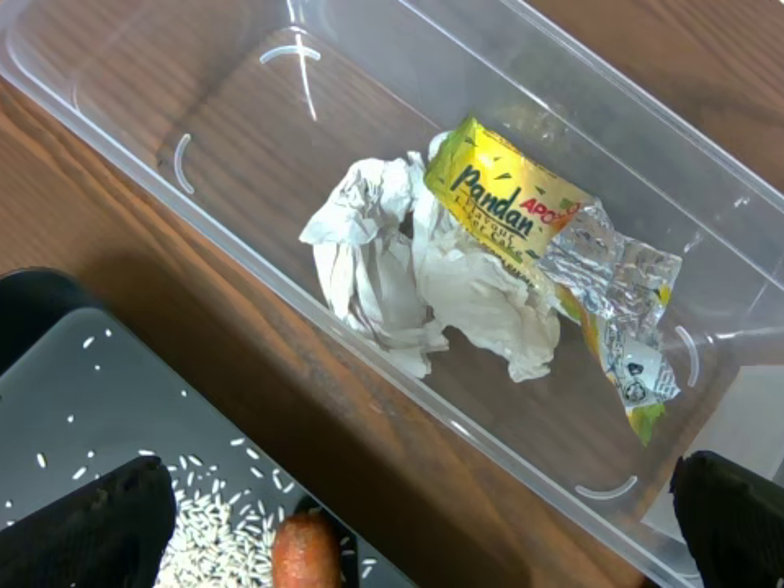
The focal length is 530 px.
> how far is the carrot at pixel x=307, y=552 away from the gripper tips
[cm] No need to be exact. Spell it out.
fourteen centimetres
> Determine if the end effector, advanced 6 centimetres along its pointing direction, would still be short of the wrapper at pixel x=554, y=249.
yep
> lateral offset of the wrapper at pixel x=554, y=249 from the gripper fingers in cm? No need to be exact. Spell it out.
right by six centimetres
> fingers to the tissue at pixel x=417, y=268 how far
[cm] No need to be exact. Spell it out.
fifteen centimetres
